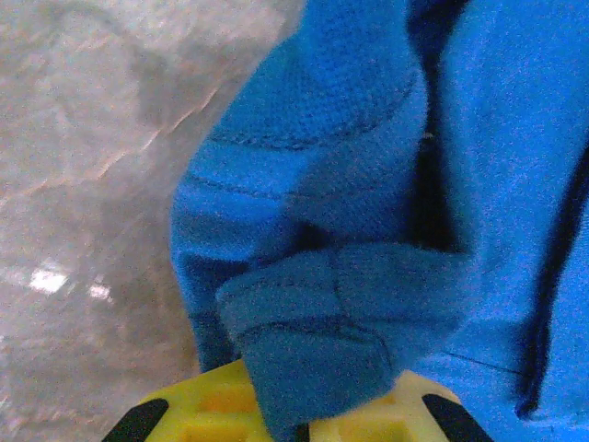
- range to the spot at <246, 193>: 7.1 centimeters
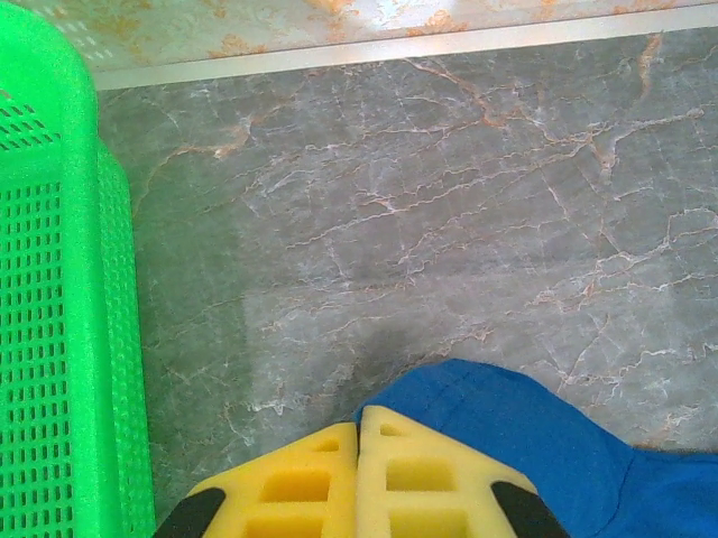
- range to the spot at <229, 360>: 26.4 centimeters
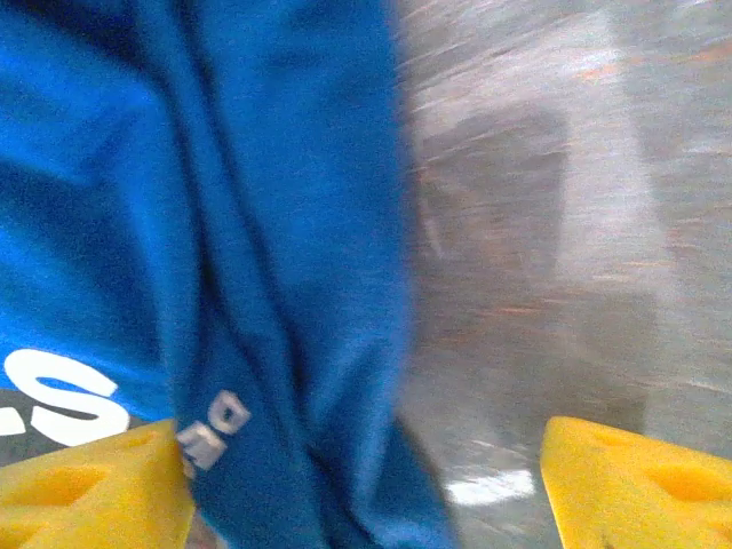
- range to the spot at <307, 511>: 8.7 centimeters
